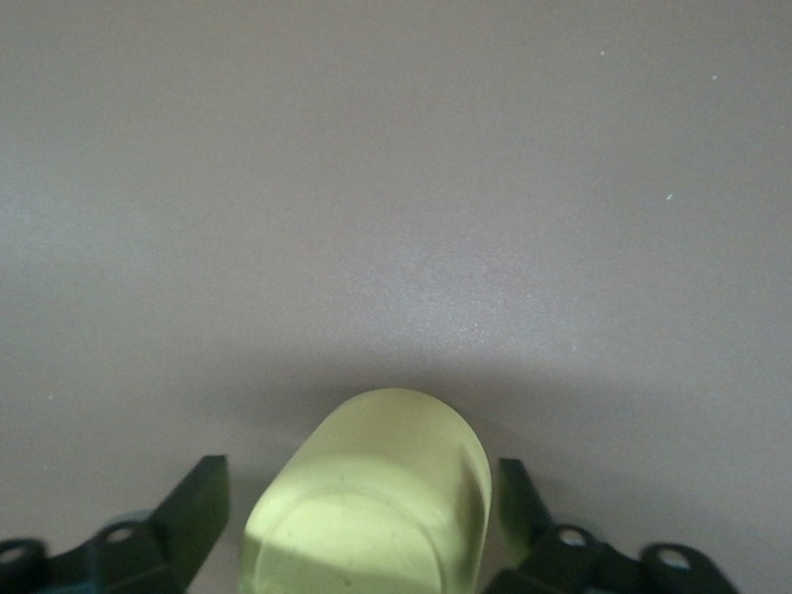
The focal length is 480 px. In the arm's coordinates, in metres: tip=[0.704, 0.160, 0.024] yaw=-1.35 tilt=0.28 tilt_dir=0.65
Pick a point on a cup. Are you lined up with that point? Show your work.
Cup: at (371, 494)
Going straight down, the gripper lands at: (367, 473)
Offset right in the picture ≈ 0.012 m
Offset up in the picture ≈ 0.009 m, after correcting for the viewing angle (in raw pixels, the point is below the landing spot)
Picture right, in the arm's axes = (cos(yaw), sin(yaw)) = (cos(-1.35), sin(-1.35)) = (0.219, -0.976)
Picture up, in the arm's axes = (-sin(yaw), cos(yaw)) = (0.976, 0.219)
Move = offset right × picture right + offset up × picture up = 0.012 × (0.219, -0.976) + 0.009 × (0.976, 0.219) = (0.011, -0.010) m
Target = tip + move = (0.704, 0.160) + (0.011, -0.010) = (0.715, 0.150) m
Length of the move = √(0.011² + (-0.010)²) = 0.015 m
Lined up (within 0.02 m)? 0.015 < 0.02, so yes
